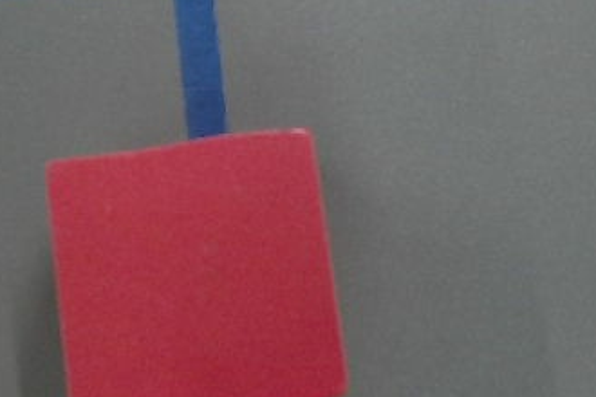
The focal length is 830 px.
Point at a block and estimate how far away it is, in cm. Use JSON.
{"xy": [192, 248], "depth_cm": 15.3}
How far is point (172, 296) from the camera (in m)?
0.152
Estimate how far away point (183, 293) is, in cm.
15.2
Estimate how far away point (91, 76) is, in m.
0.205
